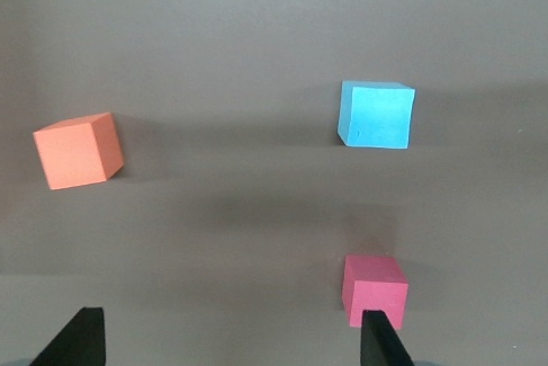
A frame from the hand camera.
Is the gripper currently to the right of the blue block at 375,115, so that it must move left?
=> no
How far does the arm still need to advance before the fingertips are even with the blue block at 375,115? Reply in plain English.
=> About 264 millimetres.
In the end effector's frame, what's the up/down move from the current aim to the blue block at 375,115? Reply in plain English.
=> Just 77 millimetres up.
